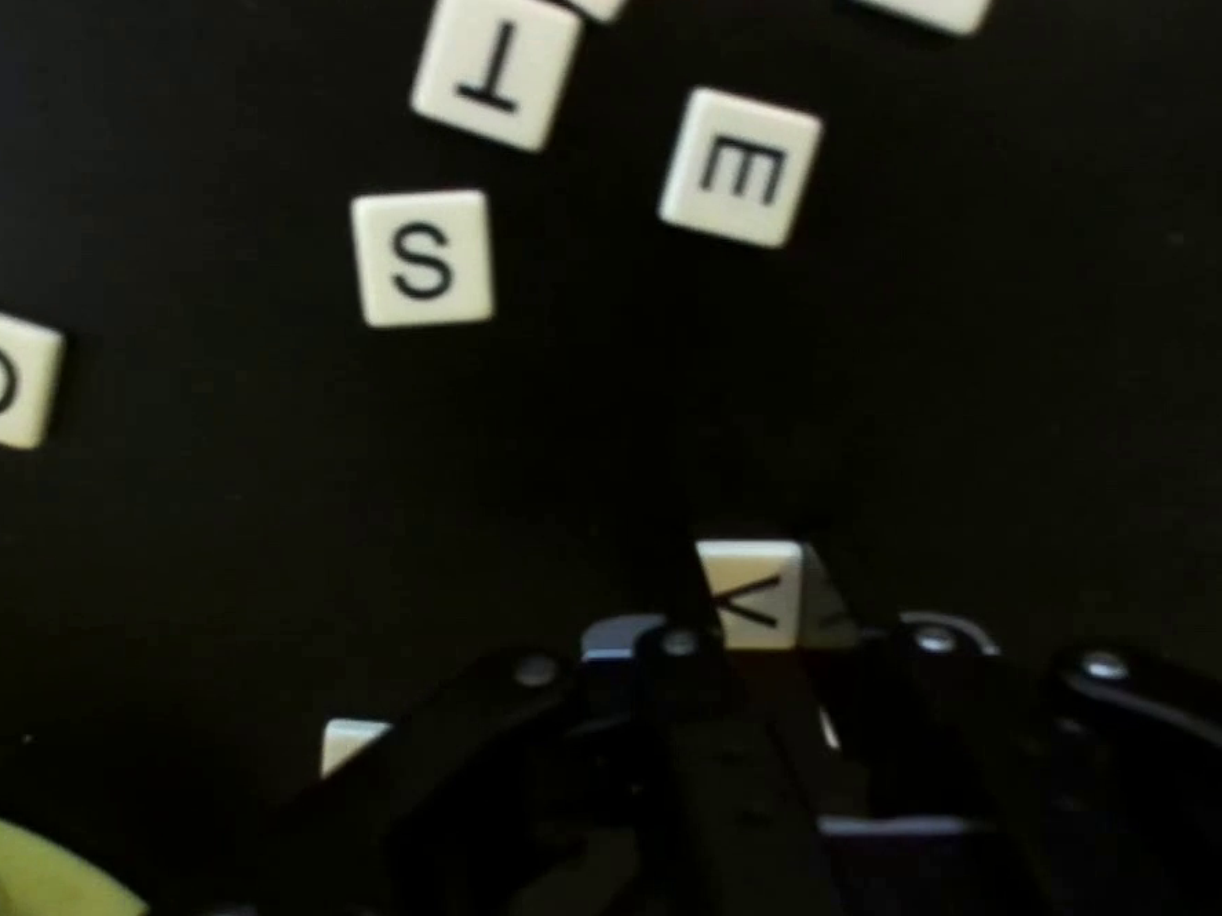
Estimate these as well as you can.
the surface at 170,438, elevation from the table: 0 mm.
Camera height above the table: 154 mm.
